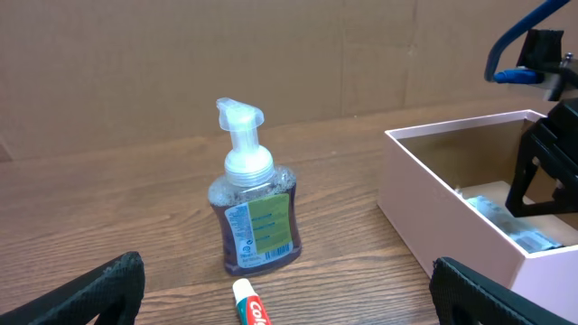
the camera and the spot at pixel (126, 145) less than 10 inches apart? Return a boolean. False
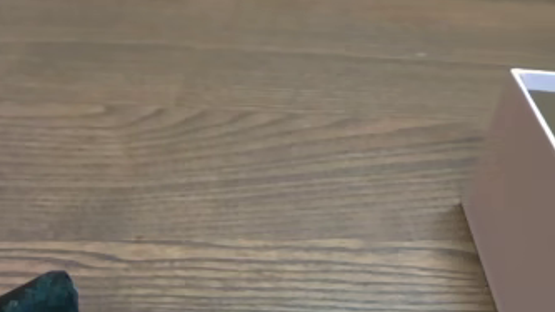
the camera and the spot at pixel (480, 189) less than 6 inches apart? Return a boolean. False
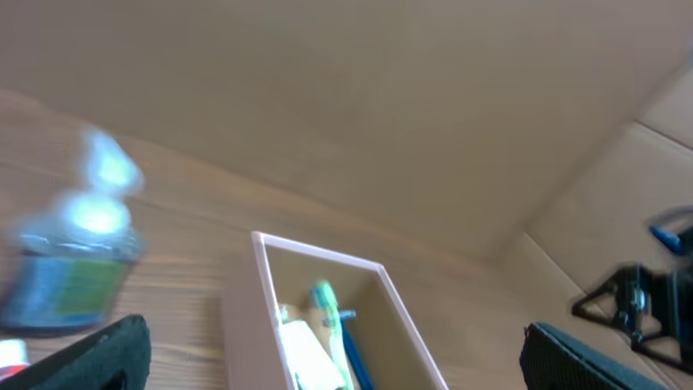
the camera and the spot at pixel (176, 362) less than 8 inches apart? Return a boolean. False
